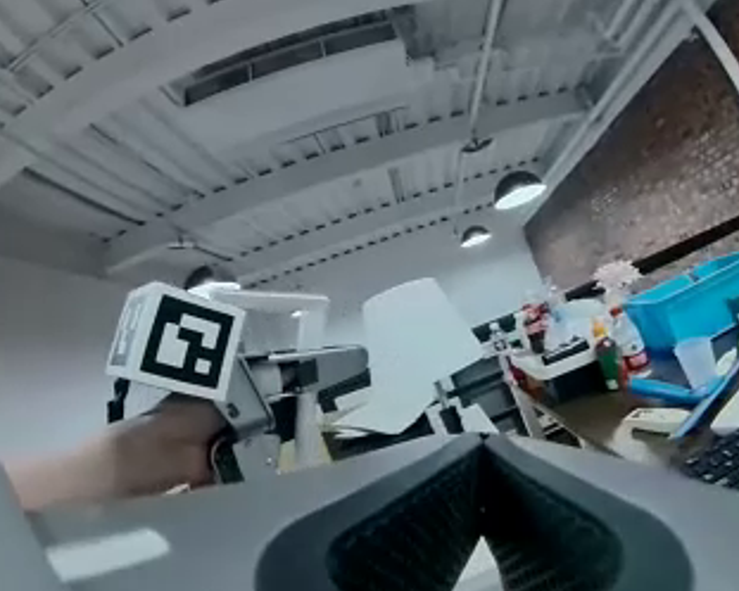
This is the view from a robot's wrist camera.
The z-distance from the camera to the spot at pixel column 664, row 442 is 15.0 inches.
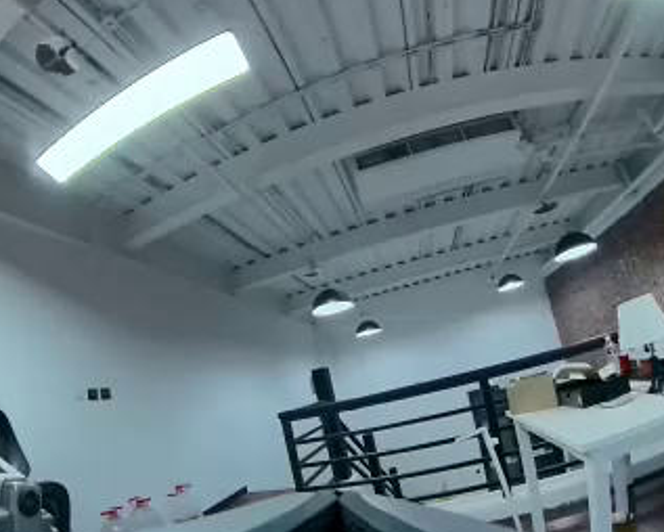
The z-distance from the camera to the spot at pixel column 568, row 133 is 102.8 inches.
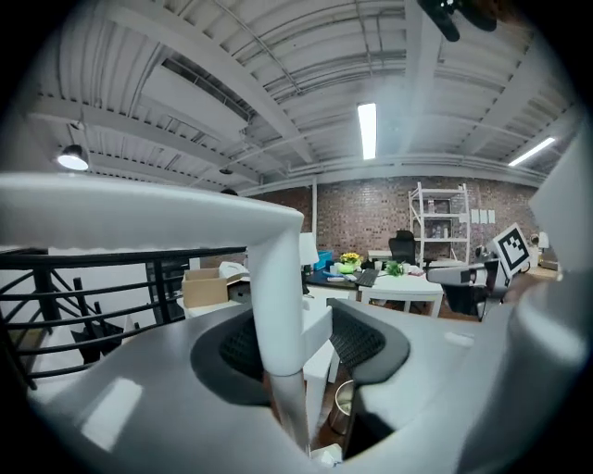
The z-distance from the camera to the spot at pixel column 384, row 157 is 89.6 inches.
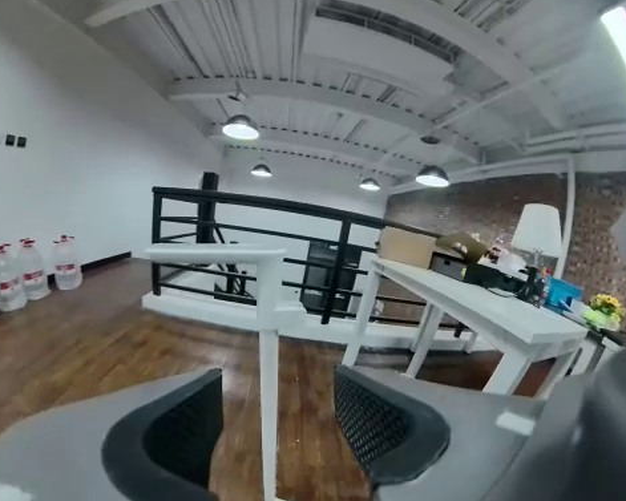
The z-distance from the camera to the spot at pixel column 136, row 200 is 89.1 inches.
